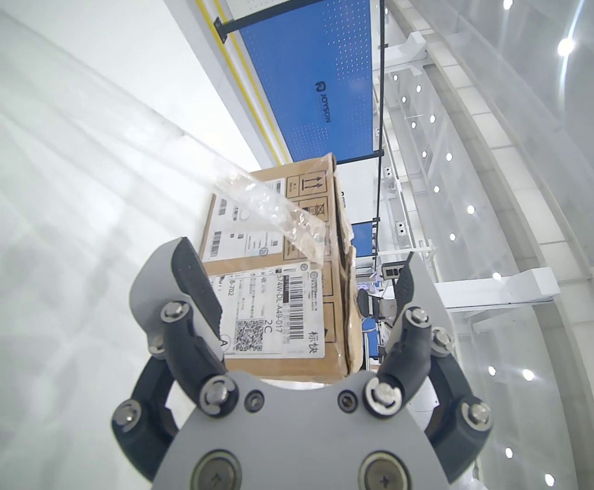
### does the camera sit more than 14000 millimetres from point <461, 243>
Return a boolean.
False

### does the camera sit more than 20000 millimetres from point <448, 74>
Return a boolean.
False

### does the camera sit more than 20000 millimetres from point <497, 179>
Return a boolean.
False

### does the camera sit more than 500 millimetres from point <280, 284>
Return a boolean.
False

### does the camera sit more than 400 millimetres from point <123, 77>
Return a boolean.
False

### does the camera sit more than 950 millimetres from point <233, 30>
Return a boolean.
True

